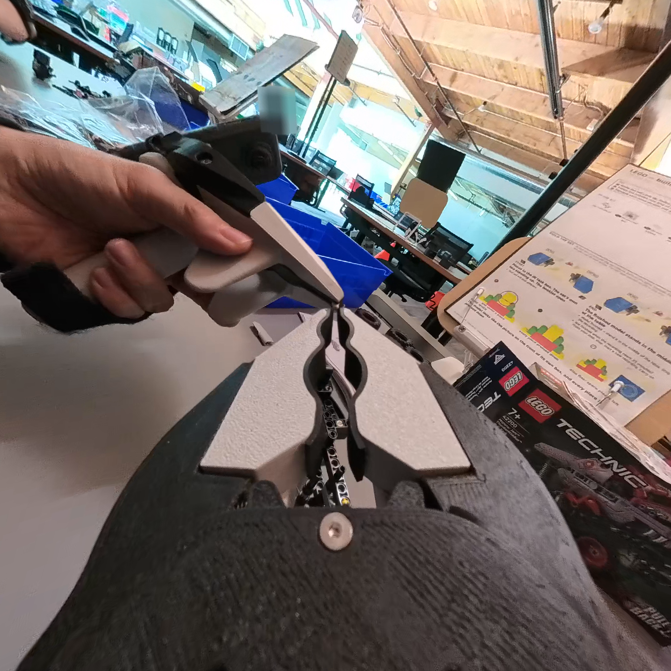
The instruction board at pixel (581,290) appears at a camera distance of 45 cm.
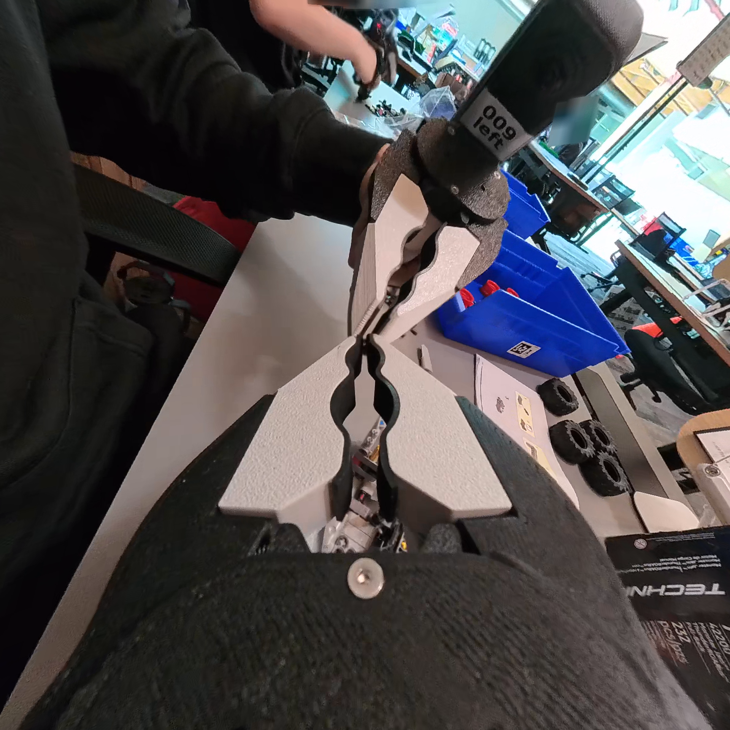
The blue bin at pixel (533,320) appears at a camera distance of 40 cm.
